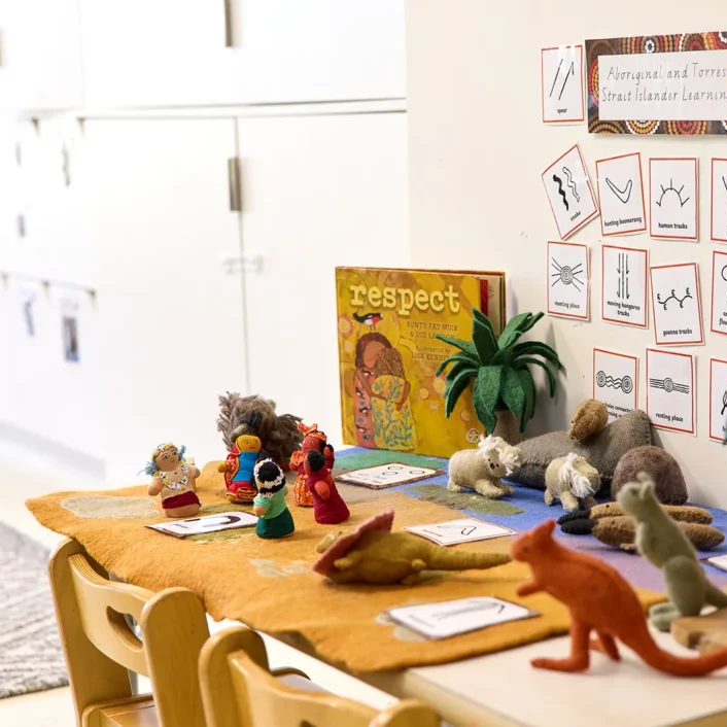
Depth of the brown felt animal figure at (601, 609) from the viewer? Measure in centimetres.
From the viewpoint of this photo, the brown felt animal figure at (601, 609) is 190 centimeters away.

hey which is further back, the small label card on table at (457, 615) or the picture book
Seen from the camera, of the small label card on table at (457, 615) and the picture book the further one is the picture book.

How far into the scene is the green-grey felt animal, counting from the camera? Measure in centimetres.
The camera sees the green-grey felt animal at a depth of 201 centimeters.

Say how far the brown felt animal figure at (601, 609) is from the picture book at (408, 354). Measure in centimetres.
The 3D distance between the brown felt animal figure at (601, 609) and the picture book at (408, 354) comes to 106 centimeters.

